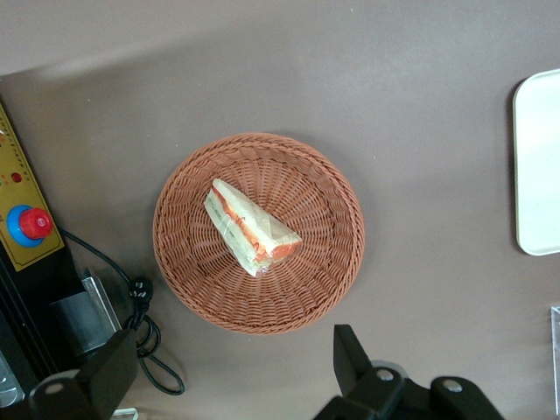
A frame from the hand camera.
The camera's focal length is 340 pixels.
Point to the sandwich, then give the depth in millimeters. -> x=249, y=226, 435mm
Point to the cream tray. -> x=538, y=167
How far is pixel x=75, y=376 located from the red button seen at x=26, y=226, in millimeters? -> 414mm.
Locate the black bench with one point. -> Not found.
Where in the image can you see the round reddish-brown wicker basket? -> x=324, y=263
